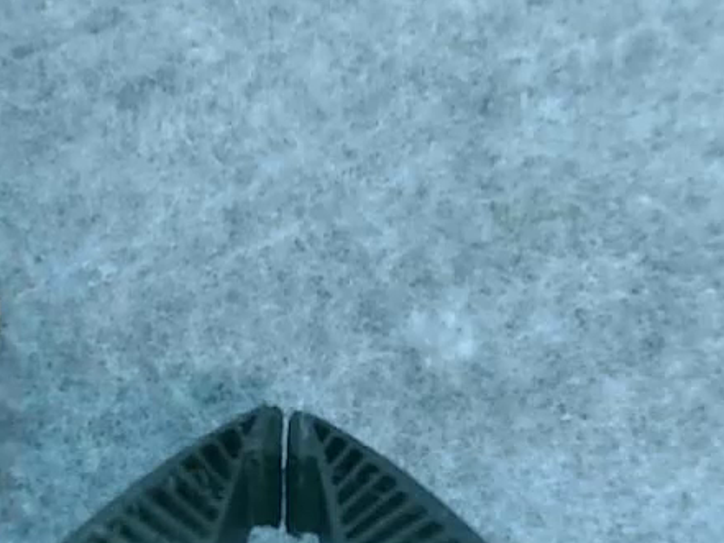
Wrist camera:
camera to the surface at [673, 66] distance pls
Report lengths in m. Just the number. 0.146
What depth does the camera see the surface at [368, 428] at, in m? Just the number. 0.137
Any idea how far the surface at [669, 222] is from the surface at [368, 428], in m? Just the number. 0.067
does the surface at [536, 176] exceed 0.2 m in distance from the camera No
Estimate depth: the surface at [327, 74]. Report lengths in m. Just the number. 0.152
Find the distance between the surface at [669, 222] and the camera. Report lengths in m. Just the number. 0.140
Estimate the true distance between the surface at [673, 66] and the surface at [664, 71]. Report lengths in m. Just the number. 0.002
